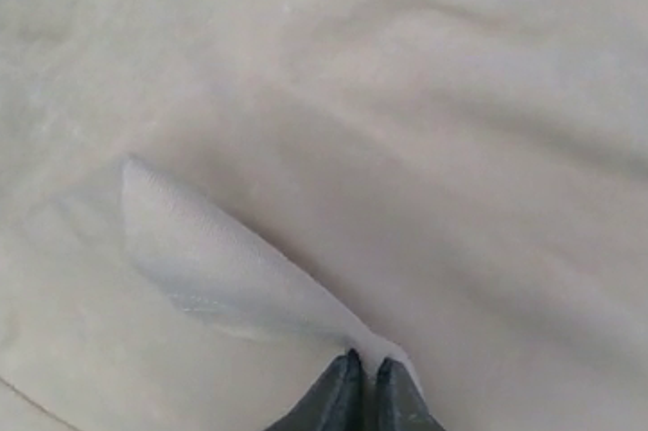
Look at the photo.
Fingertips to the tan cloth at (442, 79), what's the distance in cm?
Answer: 13.7cm.
